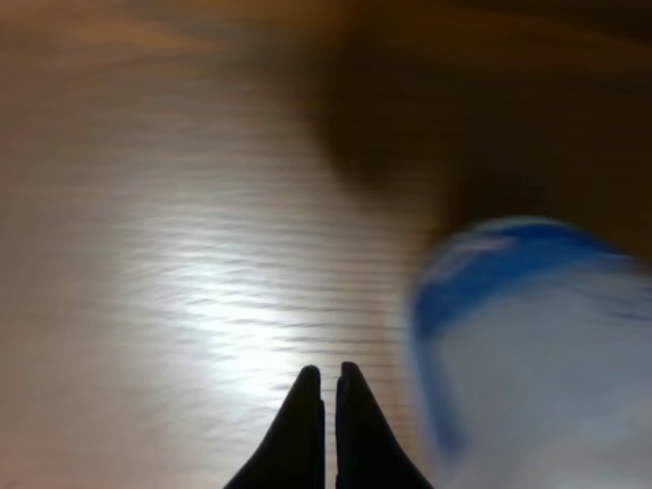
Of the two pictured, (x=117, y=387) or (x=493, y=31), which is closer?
(x=493, y=31)

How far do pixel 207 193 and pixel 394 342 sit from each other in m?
0.079

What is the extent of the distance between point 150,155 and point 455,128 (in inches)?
3.49

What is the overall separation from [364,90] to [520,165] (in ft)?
0.170

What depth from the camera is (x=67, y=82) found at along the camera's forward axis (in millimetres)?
119

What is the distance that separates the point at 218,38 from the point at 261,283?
0.073 metres

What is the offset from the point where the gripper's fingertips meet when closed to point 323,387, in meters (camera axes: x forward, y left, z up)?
(-0.011, 0.000, 0.007)

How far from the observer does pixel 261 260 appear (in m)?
0.140

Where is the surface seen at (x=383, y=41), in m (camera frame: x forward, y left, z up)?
(0.118, -0.016, 0.055)

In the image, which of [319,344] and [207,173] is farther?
[319,344]

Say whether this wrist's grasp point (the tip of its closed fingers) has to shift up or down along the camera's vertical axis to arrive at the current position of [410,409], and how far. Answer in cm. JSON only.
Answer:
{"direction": "down", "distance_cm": 2.6}

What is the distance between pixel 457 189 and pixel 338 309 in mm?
53

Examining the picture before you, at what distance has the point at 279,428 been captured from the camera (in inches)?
2.82

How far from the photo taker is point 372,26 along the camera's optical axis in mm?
116

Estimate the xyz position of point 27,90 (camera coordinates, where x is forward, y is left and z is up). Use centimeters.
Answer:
(12.0, 8.2, 4.3)

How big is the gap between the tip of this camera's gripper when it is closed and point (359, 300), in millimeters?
54

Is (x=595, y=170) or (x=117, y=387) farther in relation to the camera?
(x=117, y=387)

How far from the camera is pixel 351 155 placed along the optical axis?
12.8 centimetres

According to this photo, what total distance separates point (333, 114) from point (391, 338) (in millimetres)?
77

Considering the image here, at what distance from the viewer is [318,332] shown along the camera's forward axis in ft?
0.490

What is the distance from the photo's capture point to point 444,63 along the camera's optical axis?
0.394 feet

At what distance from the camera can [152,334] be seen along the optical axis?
0.148 meters

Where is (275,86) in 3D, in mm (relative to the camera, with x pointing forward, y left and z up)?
(121, 14, 44)

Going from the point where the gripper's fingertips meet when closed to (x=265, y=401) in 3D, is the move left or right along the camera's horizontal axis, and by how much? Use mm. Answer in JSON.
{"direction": "left", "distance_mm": 21}

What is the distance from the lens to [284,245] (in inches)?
5.43
